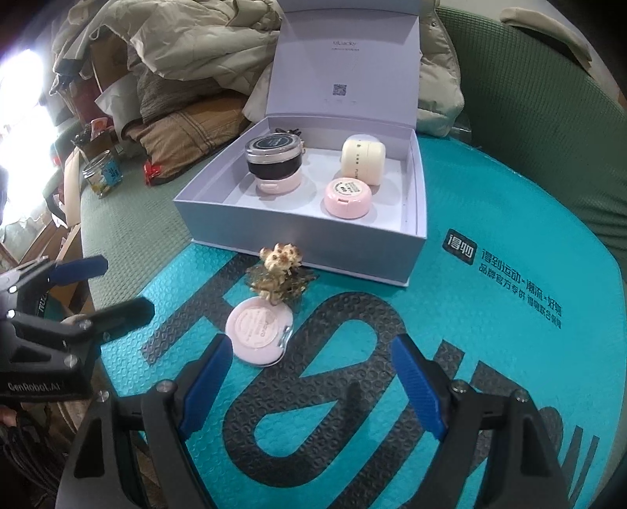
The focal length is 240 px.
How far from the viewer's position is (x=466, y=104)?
1.074 feet

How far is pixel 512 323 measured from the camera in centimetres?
16.5

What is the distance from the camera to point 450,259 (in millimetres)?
210

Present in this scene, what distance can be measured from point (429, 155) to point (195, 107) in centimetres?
42.9

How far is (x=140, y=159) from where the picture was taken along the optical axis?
1.393ft

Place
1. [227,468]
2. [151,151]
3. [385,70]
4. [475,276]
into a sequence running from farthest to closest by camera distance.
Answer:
[151,151]
[385,70]
[475,276]
[227,468]

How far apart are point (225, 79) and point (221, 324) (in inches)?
16.29

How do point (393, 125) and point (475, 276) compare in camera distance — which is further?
point (393, 125)

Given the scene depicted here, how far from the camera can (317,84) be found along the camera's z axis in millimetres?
272

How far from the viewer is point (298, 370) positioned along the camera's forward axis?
16.5cm

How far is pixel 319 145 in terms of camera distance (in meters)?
0.328

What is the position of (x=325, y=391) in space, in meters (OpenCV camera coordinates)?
(0.010, 0.085, 0.155)

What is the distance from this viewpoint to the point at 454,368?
0.154 metres

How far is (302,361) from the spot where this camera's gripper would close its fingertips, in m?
0.050

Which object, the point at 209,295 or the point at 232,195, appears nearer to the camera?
the point at 209,295

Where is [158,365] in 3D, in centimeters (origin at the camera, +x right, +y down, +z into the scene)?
(-12.9, 8.0, 16.3)

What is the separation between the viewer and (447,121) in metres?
0.333

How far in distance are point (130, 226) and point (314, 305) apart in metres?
0.298

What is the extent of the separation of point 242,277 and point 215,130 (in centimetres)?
30.9

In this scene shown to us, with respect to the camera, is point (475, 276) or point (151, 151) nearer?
point (475, 276)

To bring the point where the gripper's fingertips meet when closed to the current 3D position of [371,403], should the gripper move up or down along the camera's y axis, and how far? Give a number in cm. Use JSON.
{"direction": "down", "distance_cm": 5.6}

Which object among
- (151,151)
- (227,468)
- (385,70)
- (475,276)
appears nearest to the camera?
(227,468)

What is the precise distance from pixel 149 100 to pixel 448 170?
1.814ft

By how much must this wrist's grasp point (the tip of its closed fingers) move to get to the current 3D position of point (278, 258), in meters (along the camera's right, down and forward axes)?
(-0.023, -0.045, 0.035)

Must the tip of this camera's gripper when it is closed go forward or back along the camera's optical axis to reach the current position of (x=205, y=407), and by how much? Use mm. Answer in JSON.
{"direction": "back", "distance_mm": 54}

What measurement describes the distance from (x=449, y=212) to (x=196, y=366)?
0.289 metres

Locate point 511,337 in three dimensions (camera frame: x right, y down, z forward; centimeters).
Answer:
(18.4, 6.1, 15.8)
